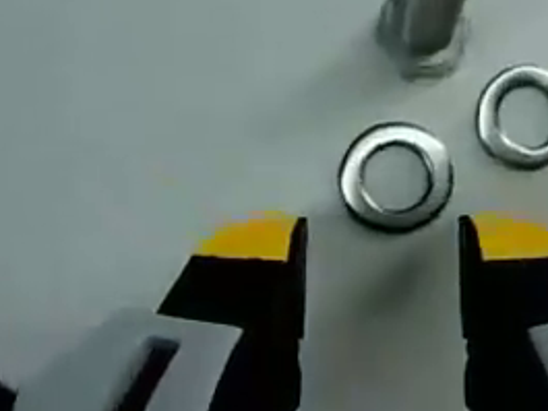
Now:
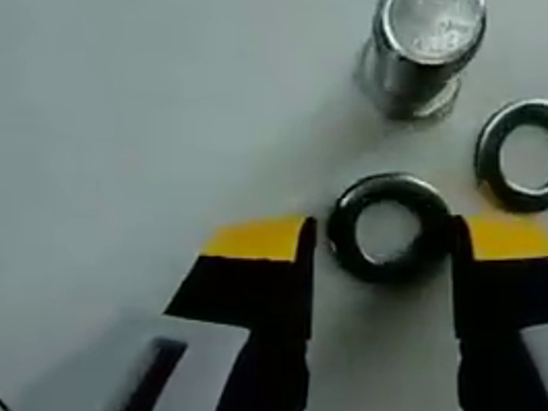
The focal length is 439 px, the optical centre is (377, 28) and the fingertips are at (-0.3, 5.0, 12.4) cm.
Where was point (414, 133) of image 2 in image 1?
[421, 86]
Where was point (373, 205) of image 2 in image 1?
[382, 151]
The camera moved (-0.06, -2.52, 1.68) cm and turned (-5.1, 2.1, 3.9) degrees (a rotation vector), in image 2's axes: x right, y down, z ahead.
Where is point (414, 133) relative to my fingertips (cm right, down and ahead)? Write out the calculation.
Match in image 1: (421, 86)
Lens distortion: small
With the camera's turn undone = (421, 86) rotated by (5.1, -2.1, -3.9) degrees = (407, 44)
Parallax in y = 44 - 133 = -89 px
Pixels from centre = 44 - 28 = 16 px
Depth = (focal length * move down - pixels from centre * move ahead) / parallax = (439 * (-2.52) - 16 * 1.68) / (-89) = (-1106.28 - 26.88) / (-89) = -1133.16 / (-89) = 12.7 cm
Right of the camera = (x - centre x) * depth / focal length = (414 - 377) * 12.7 / 439 = 1.1 cm
Down from the camera = (y - centre y) * depth / focal length = (133 - 28) * 12.7 / 439 = 3.0 cm
Offset = (right, down, depth) - fingertips = (1.1, 3.0, 12.7) - (-0.3, 5.0, 12.4) = (1.4, -2.0, 0.3) cm
If I closed now, would that point be between the fingertips? no
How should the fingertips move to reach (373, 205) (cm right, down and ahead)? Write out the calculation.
Match in image 1: (382, 151)
Lens distortion: small
With the camera's turn undone = (382, 151) rotated by (5.1, -2.1, -3.9) degrees = (373, 110)
Parallax in y = 110 - 205 = -95 px
Pixels from centre = 110 - 28 = 82 px
Depth = (focal length * move down - pixels from centre * move ahead) / parallax = (439 * (-2.52) - 82 * 1.68) / (-95) = (-1106.28 - 137.76) / (-95) = -1244.04 / (-95) = 13.1 cm
Right of the camera ≈ -0.1 cm
Down from the camera ≈ 5.7 cm
Offset = (right, down, depth) - fingertips = (-0.1, 5.7, 13.1) - (-0.3, 5.0, 12.4) = (0.2, 0.7, 0.7) cm
If I closed now, would that point be between the fingertips? maybe
